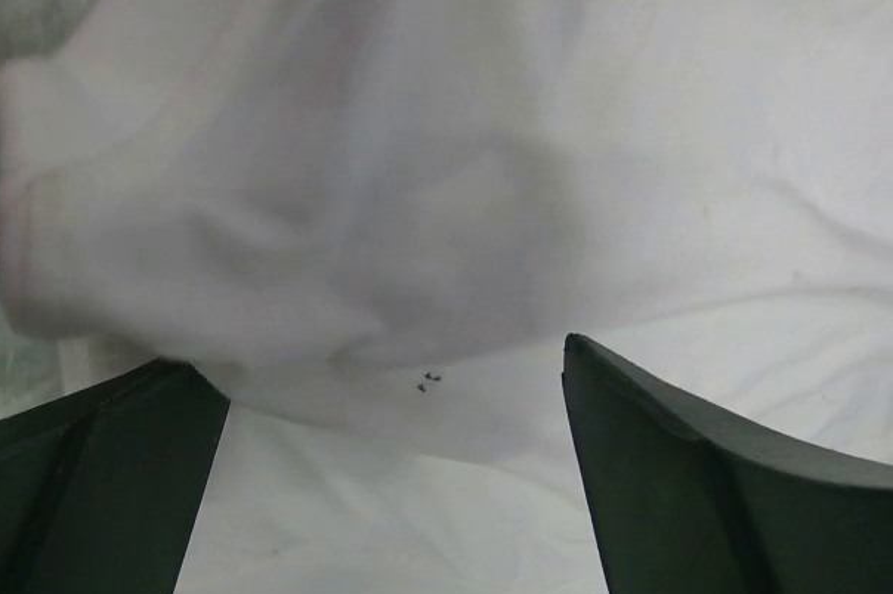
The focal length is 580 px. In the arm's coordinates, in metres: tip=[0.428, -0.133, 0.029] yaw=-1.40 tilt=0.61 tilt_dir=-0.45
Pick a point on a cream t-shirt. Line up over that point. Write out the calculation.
Cream t-shirt: at (391, 169)
Going straight down, the gripper lands at: (376, 319)
Gap right in the picture ≈ 0.004 m
Gap up in the picture ≈ 0.042 m
Picture right, in the arm's axes = (cos(yaw), sin(yaw)) = (cos(-1.40), sin(-1.40)) = (0.170, -0.985)
Picture up, in the arm's axes = (-sin(yaw), cos(yaw)) = (0.985, 0.170)
Move = gap right × picture right + gap up × picture up = 0.004 × (0.170, -0.985) + 0.042 × (0.985, 0.170) = (0.042, 0.003) m
New position = tip + move = (0.428, -0.133) + (0.042, 0.003) = (0.470, -0.130) m
Distance to move = √(0.042² + 0.003²) = 0.042 m
Lined up before moving (within 0.02 m)? 0.042 ≥ 0.02, so no
